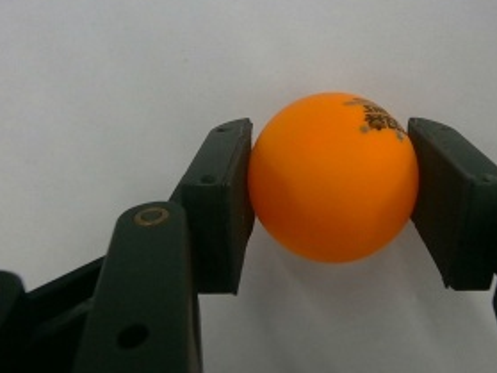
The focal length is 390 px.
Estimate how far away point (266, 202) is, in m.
0.09
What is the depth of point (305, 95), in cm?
12.6
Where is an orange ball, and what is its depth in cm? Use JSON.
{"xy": [332, 168], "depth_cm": 8.3}
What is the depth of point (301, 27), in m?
0.13
